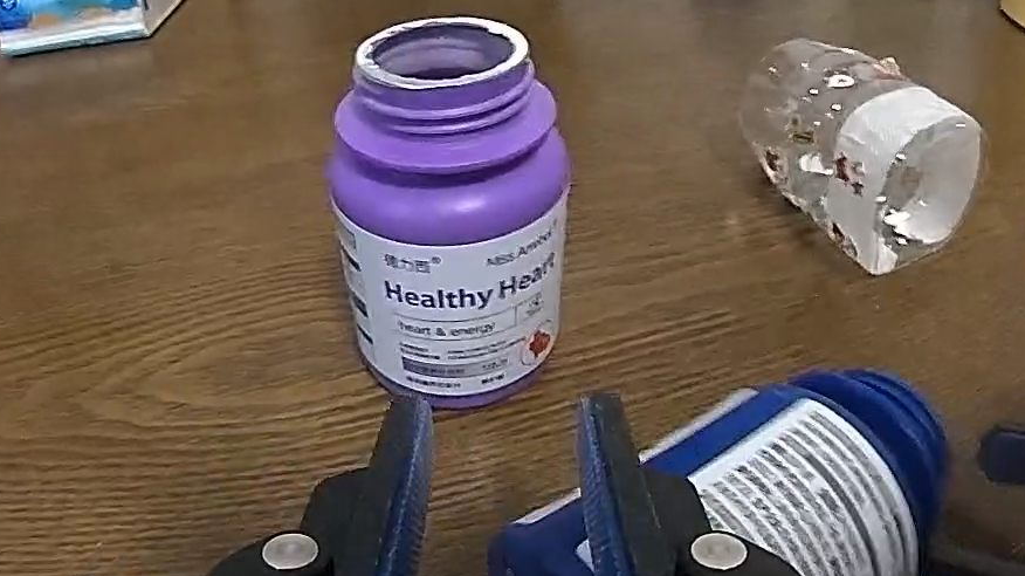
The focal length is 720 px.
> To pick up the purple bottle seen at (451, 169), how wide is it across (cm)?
approximately 5.8 centimeters
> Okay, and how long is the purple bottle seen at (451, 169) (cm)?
approximately 10.8 centimeters
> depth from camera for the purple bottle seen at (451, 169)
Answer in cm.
approximately 16.2 centimeters
